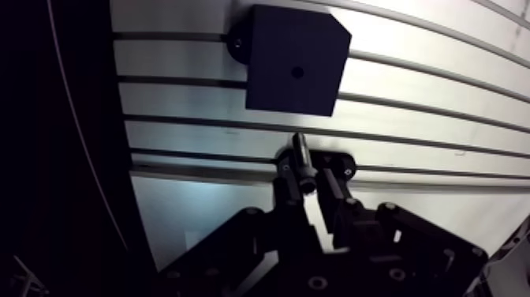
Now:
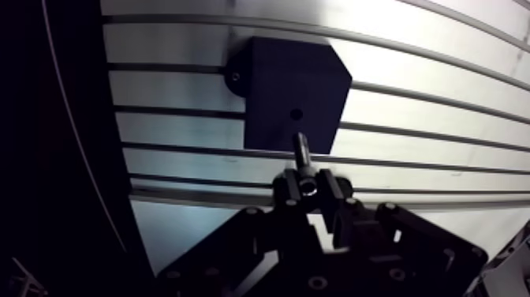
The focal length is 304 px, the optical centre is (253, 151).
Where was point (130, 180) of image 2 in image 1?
[131, 155]
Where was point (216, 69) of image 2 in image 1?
[218, 37]
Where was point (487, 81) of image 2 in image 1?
[486, 56]
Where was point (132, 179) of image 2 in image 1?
[133, 155]
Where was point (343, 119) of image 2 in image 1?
[342, 89]
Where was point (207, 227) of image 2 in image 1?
[207, 206]
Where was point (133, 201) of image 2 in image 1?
[134, 177]
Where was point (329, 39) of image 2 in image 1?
[329, 8]
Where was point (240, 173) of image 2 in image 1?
[242, 146]
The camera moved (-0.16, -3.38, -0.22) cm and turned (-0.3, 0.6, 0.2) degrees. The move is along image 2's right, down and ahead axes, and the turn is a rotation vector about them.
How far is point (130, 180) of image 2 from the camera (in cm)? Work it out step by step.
In image 1: (131, 155)
Lens distortion: too large to triangulate
Estimated depth ~ 37.0 cm
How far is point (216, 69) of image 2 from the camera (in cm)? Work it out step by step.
In image 1: (218, 37)
Lens distortion: too large to triangulate
Estimated depth ~ 28.2 cm
